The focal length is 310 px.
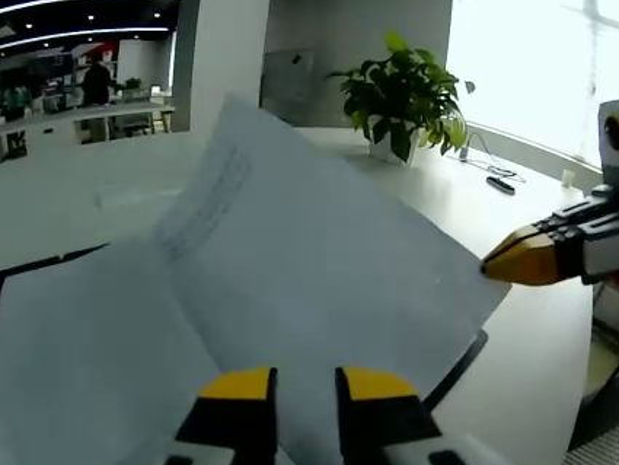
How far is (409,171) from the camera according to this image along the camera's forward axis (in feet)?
2.503

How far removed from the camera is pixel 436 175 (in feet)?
2.544

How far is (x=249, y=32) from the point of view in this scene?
244.2 centimetres

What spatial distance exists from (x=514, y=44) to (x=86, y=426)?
2.636m

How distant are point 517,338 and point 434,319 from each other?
0.450ft

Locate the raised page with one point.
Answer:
[316,258]

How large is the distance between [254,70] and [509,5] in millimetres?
2395

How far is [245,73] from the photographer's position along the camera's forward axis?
8.620 ft

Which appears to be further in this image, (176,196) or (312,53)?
(312,53)

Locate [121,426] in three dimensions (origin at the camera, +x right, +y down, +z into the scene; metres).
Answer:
(-0.105, 0.110, 0.123)

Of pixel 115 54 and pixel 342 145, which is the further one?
pixel 115 54

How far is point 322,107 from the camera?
3.082 metres

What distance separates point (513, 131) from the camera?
5.841 feet

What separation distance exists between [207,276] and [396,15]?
292.1 centimetres

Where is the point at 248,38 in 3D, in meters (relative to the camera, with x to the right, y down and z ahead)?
(-0.580, -1.842, 2.464)

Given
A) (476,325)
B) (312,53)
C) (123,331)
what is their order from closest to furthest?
(476,325)
(123,331)
(312,53)

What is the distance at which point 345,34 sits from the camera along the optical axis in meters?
2.648

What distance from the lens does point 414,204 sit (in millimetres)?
523
